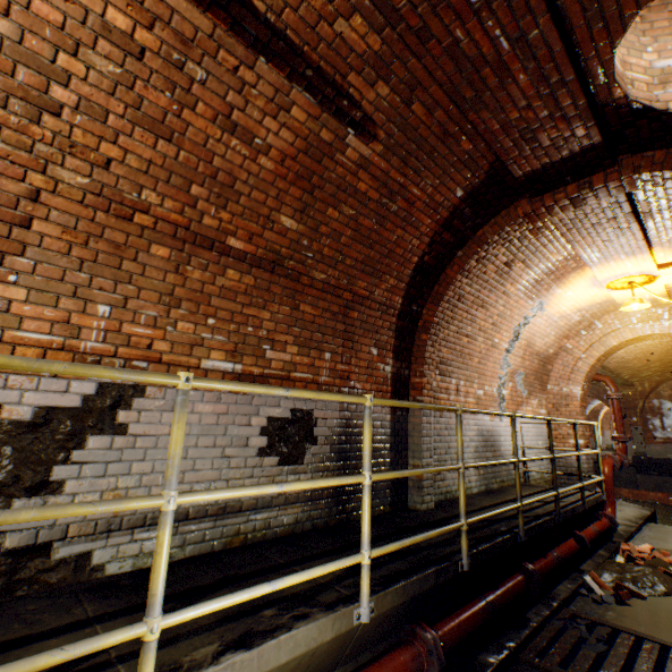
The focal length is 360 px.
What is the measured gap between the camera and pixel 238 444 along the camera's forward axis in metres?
3.29

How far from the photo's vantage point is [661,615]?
410cm

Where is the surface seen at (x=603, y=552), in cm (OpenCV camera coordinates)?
(442, 358, 588)

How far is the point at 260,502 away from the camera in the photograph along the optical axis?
3.35 meters

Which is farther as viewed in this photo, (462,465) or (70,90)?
(462,465)

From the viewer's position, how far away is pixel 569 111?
3.11 m

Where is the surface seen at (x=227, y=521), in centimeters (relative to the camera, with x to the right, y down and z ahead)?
(-93, 159, 312)

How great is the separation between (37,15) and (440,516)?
5.50 m

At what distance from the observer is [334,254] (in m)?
3.97

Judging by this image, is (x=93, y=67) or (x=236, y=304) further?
(x=236, y=304)

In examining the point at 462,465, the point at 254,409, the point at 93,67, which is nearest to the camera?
the point at 93,67

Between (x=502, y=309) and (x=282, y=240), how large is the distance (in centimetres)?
459

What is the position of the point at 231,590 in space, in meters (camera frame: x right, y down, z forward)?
(-0.66, 1.62, 2.31)

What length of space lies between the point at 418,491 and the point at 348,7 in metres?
4.94

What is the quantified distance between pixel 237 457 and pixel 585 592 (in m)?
4.83

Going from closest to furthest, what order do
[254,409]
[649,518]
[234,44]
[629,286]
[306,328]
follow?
[234,44], [254,409], [306,328], [629,286], [649,518]

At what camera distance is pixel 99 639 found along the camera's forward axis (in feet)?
4.32

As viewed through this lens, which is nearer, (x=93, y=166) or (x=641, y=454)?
(x=93, y=166)

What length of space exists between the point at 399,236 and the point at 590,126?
2026mm

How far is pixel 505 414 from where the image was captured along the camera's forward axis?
397cm

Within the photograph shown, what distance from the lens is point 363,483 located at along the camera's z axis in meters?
2.35

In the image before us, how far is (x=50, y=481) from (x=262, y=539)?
176 cm

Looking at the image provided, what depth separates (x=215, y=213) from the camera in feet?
10.2
